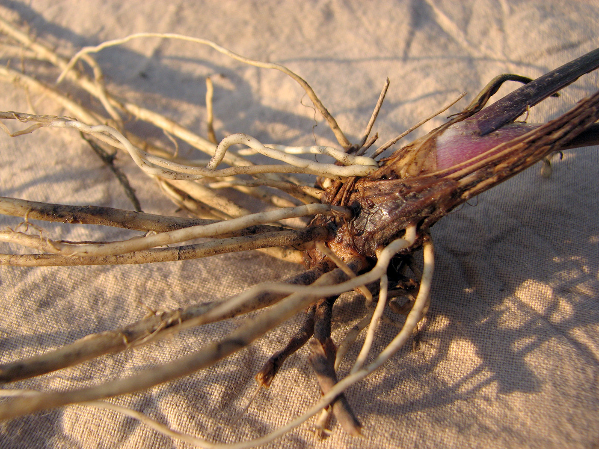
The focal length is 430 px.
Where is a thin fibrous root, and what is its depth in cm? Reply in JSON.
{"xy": [230, 54], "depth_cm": 9.6}
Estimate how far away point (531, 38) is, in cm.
12.3
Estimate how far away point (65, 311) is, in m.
0.088
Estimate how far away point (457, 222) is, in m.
0.096
